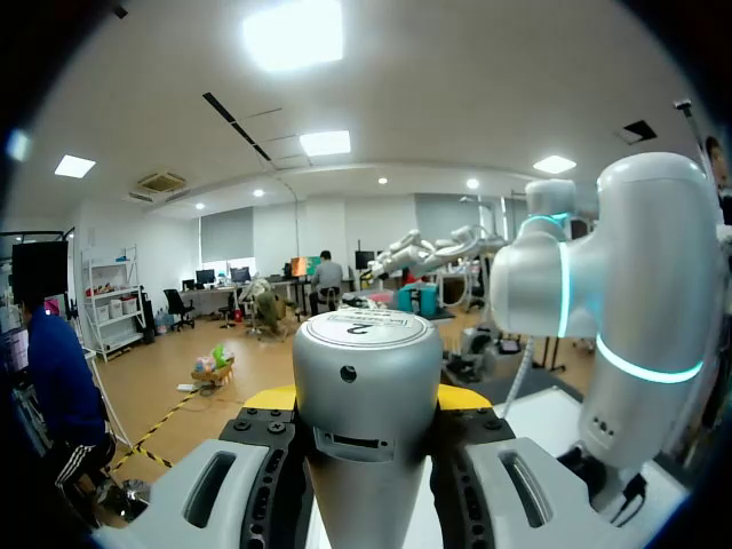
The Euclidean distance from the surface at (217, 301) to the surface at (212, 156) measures 325 cm.
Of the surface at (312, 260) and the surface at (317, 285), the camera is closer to the surface at (317, 285).
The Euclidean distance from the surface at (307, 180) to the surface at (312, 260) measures 149 cm.
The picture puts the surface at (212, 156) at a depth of 231 cm.
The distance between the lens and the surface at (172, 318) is 368 cm.
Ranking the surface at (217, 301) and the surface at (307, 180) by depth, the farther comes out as the surface at (217, 301).
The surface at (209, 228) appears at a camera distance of 448 cm.
